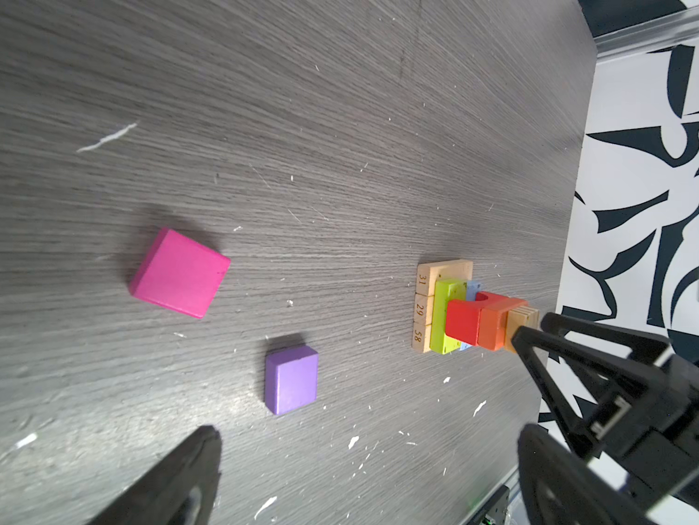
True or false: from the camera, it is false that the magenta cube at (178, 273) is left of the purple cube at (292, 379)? False
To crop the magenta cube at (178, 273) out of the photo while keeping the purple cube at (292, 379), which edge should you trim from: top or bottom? Top
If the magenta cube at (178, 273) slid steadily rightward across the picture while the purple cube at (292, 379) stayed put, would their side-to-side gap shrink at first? Yes
